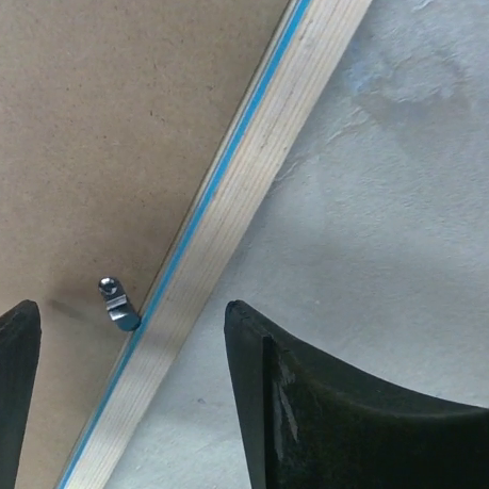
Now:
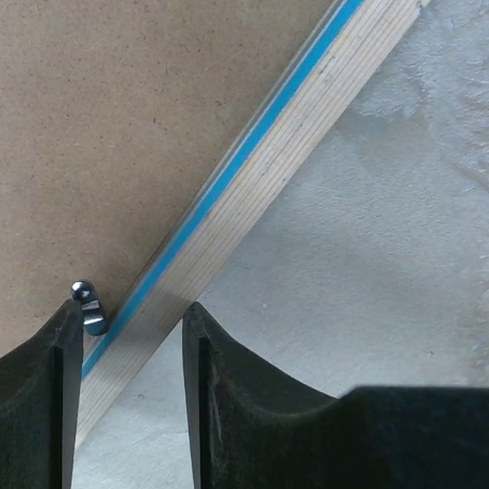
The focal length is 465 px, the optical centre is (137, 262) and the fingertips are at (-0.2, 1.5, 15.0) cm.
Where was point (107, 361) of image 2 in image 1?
[137, 360]
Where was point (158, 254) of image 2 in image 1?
[175, 242]
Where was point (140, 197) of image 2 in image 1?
[149, 189]
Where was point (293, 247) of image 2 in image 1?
[341, 240]
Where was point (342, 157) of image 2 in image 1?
[381, 145]
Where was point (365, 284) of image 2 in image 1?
[423, 274]
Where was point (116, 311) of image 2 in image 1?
[144, 306]
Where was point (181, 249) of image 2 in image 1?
[194, 234]
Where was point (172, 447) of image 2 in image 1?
[236, 454]
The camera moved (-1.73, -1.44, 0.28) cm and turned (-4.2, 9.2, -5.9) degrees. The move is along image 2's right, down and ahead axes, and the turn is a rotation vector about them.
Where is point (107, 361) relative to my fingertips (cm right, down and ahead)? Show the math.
Match in image 1: (137, 360)
Lens distortion: small
Corrected for the turn = (137, 360) rotated by (4.2, -9.2, 5.9) degrees = (54, 322)
Disparity in x = 54 - 107 = -53 px
Pixels from centre = 54 - 137 = -83 px
Depth = (focal length * move right - pixels from centre * move ahead) / disparity = (465 * (-1.73) - (-83) * 0.28) / (-53) = (-804.45 - (-23.24)) / (-53) = -781.21 / (-53) = 14.7 cm
Right of the camera = (x - centre x) * depth / focal length = (107 - 137) * 14.7 / 465 = -0.9 cm
Down from the camera = (y - centre y) * depth / focal length = (361 - 262) * 14.7 / 465 = 3.1 cm
Offset = (right, down, depth) - fingertips = (-0.9, 3.1, 14.7) - (-0.2, 1.5, 15.0) = (-0.7, 1.6, -0.3) cm
Between the fingers? yes
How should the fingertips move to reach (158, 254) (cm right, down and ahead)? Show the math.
Match in image 1: (175, 242)
Lens distortion: small
Corrected for the turn = (175, 242) rotated by (4.2, -9.2, 5.9) degrees = (104, 208)
Disparity in x = 104 - 158 = -54 px
Pixels from centre = 104 - 137 = -33 px
Depth = (focal length * move right - pixels from centre * move ahead) / disparity = (465 * (-1.73) - (-33) * 0.28) / (-54) = (-804.45 - (-9.24)) / (-54) = -795.21 / (-54) = 14.7 cm
Right of the camera = (x - centre x) * depth / focal length = (158 - 137) * 14.7 / 465 = 0.7 cm
Down from the camera = (y - centre y) * depth / focal length = (254 - 262) * 14.7 / 465 = -0.3 cm
Offset = (right, down, depth) - fingertips = (0.7, -0.3, 14.7) - (-0.2, 1.5, 15.0) = (0.9, -1.8, -0.3) cm
Between the fingers? maybe
